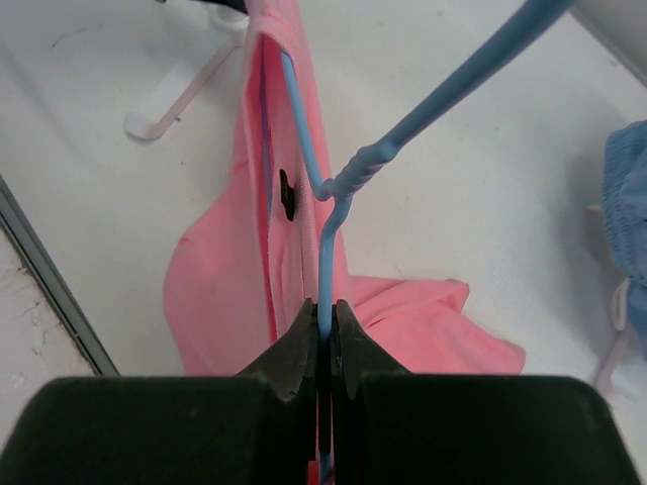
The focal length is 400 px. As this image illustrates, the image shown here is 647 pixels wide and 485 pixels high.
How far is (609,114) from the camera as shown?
486mm

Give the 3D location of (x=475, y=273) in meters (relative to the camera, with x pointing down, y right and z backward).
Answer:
(0.028, 0.159, -0.414)

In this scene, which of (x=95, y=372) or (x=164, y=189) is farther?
(x=164, y=189)

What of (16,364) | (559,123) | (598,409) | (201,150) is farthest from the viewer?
(559,123)

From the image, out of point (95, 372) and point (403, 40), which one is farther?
point (403, 40)

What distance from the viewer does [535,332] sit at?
401 millimetres

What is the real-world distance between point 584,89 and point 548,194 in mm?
165

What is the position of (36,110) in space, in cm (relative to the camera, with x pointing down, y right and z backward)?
(-14.7, -30.8, -42.5)

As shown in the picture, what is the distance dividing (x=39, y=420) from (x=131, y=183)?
42.6cm

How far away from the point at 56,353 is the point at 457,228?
16.03 inches

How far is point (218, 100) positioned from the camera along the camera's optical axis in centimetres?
44.7

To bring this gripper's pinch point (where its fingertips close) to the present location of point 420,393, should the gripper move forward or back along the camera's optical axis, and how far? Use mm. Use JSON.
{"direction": "back", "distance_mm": 116}

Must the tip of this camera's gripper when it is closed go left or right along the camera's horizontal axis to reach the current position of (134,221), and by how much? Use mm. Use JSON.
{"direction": "left", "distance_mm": 188}

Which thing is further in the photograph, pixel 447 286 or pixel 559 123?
pixel 559 123

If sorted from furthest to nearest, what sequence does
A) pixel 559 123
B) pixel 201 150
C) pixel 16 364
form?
1. pixel 559 123
2. pixel 201 150
3. pixel 16 364

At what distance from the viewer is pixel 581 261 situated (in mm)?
428

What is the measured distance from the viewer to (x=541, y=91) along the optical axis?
1.598 ft

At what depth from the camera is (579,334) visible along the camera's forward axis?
0.40m

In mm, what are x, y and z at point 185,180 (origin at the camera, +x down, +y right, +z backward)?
(-69, -145, -417)

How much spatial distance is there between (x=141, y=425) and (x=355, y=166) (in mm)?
83

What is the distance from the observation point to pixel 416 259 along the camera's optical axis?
1.357 feet

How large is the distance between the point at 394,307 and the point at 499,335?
0.11 metres

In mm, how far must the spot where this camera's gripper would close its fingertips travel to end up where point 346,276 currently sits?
245

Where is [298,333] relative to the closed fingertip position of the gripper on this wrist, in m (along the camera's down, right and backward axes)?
(0.000, -0.005, 0.042)

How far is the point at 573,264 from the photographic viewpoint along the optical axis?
42.6cm

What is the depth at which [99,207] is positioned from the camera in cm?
40.2

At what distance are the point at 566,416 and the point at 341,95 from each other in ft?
1.54
